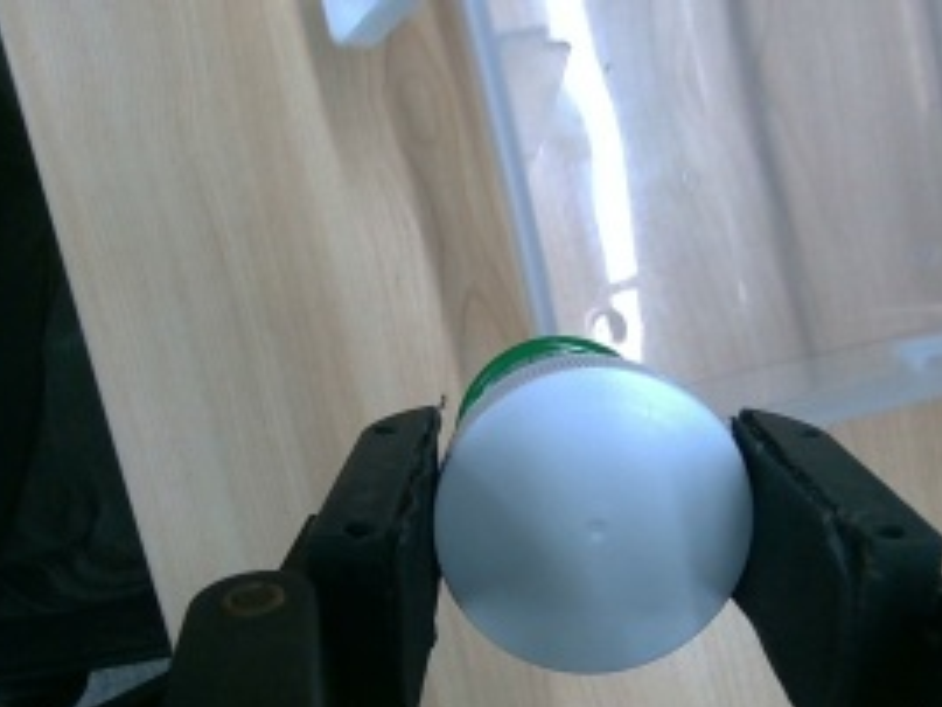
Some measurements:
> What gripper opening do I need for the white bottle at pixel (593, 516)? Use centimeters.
about 3.8 cm
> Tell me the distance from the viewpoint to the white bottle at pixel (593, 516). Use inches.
about 3.5 in
